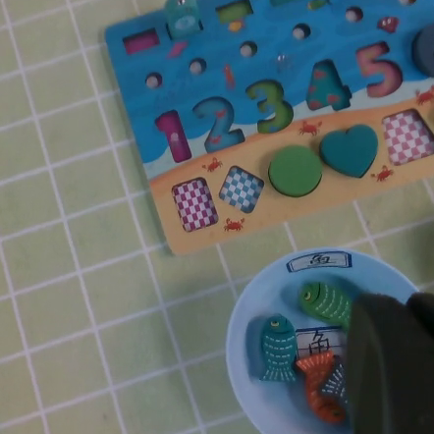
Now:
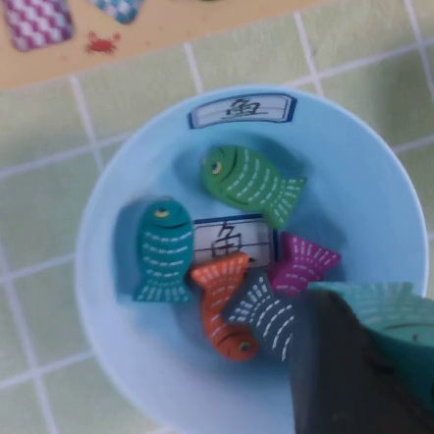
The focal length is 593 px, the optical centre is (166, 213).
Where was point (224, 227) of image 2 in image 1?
[316, 334]
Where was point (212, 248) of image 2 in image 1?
[309, 348]
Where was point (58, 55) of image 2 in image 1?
[209, 232]
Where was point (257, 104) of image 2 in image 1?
[328, 257]
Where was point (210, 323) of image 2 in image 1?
[311, 396]
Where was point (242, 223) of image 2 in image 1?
[328, 332]
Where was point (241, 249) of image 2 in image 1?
[328, 349]
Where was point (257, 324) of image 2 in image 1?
[340, 395]
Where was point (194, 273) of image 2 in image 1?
[298, 363]
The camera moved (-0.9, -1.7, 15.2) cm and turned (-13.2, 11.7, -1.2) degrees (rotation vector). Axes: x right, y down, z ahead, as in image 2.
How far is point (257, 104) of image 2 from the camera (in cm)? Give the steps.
Match in image 1: (328, 257)
Lens distortion: small
With the camera's turn undone = (328, 257) rotated by (13.2, -11.7, 1.2) degrees = (204, 122)
Parallax in x = 204 - 257 = -53 px
Pixels from centre = 204 - 166 = 38 px
Depth = (focal length * move right - pixels from centre * move ahead) / parallax = (593 * (-0.9) - 38 * 15.2) / (-53) = (-533.7 - 577.6) / (-53) = -1111.3 / (-53) = 21.0 cm
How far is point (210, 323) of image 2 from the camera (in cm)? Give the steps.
Match in image 1: (311, 396)
Lens distortion: small
With the camera's turn undone = (311, 396) rotated by (13.2, -11.7, 1.2) degrees = (181, 252)
Parallax in y = 252 - 323 = -71 px
Pixels from centre = 252 - 213 = 39 px
Depth = (focal length * move down - pixels from centre * move ahead) / parallax = (593 * (-1.7) - 39 * 15.2) / (-71) = (-1008.1 - 592.8) / (-71) = -1600.9 / (-71) = 22.5 cm
